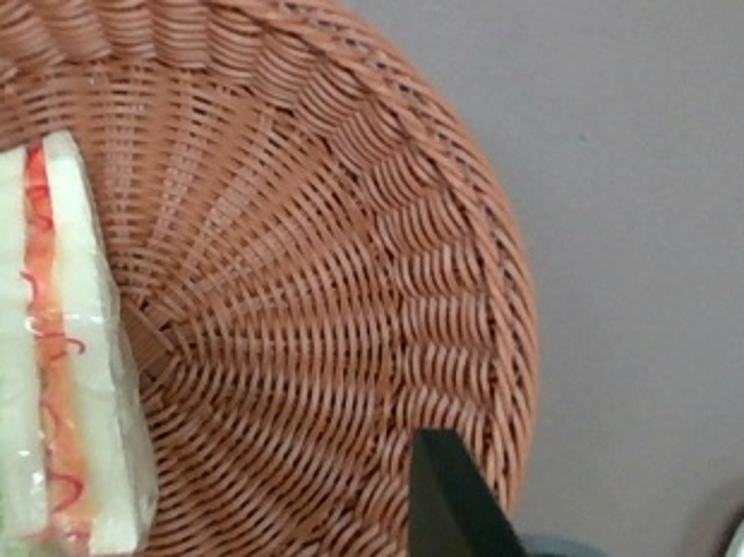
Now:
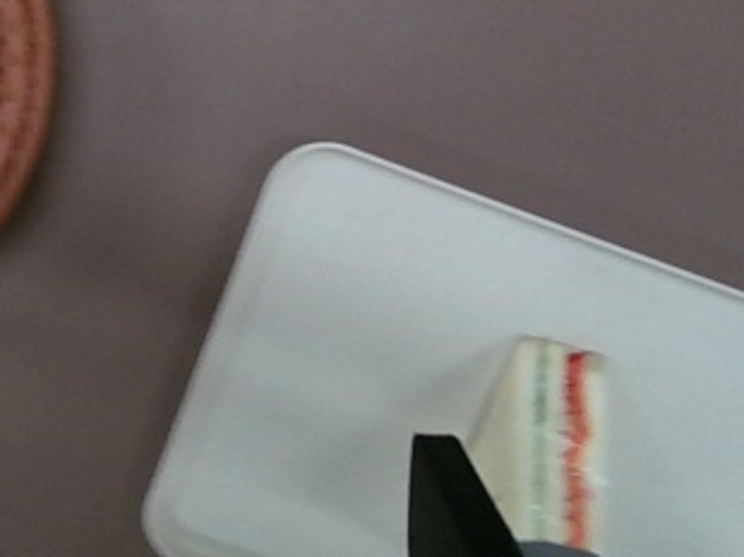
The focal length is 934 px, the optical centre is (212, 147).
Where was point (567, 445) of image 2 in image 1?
out of view
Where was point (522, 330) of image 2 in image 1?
out of view
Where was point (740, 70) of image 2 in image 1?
out of view
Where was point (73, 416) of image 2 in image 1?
out of view
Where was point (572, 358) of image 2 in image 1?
out of view
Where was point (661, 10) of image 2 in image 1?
out of view
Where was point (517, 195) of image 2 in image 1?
out of view
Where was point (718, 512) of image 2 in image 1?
out of view
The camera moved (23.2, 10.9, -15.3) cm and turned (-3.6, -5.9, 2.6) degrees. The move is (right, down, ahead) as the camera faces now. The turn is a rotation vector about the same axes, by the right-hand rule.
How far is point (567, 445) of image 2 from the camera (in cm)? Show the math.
In image 1: out of view, so can't triangulate
Estimated depth: about 50.3 cm
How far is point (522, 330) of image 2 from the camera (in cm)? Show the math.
In image 1: out of view, so can't triangulate
Estimated depth: about 53.0 cm
